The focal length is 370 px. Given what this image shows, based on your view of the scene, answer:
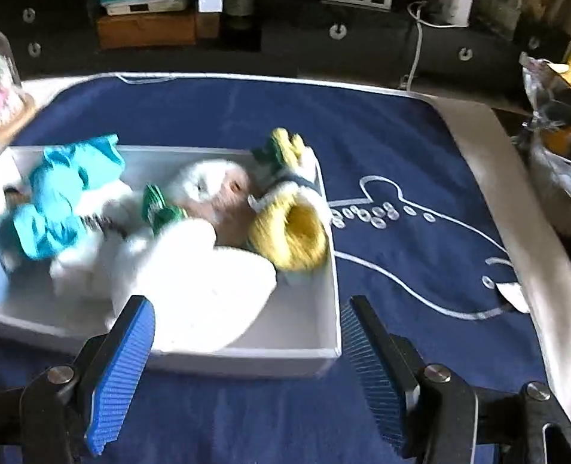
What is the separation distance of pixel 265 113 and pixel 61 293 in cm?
30.7

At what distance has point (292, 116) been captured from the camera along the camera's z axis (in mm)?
427

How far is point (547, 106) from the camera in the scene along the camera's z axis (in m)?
0.401

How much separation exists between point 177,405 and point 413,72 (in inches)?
50.35

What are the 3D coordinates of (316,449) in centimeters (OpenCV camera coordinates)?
(2.3, 13.9, 20.5)

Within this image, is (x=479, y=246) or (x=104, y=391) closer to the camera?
(x=104, y=391)

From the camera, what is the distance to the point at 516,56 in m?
1.131

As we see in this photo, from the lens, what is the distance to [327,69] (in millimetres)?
1178

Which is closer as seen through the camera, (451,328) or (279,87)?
(451,328)

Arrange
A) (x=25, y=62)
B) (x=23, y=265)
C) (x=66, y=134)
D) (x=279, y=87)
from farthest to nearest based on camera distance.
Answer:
(x=25, y=62) > (x=279, y=87) > (x=66, y=134) > (x=23, y=265)

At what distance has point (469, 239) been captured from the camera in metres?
0.328

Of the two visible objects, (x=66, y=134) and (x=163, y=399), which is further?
(x=66, y=134)

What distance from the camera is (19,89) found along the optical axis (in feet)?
1.198

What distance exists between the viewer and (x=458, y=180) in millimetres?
382

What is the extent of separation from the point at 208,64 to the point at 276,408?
1187 millimetres

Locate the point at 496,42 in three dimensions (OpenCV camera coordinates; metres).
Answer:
(0.829, -0.692, 1.092)

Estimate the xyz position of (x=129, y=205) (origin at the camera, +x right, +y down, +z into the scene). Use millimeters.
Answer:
(-133, -22, 294)

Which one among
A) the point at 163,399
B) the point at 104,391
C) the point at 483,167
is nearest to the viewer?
the point at 104,391

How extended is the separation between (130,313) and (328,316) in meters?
0.153

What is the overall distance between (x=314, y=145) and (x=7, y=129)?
384 millimetres

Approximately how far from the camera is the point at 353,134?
1.360 ft

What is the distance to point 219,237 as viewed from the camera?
0.242 meters

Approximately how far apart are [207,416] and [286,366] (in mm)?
61
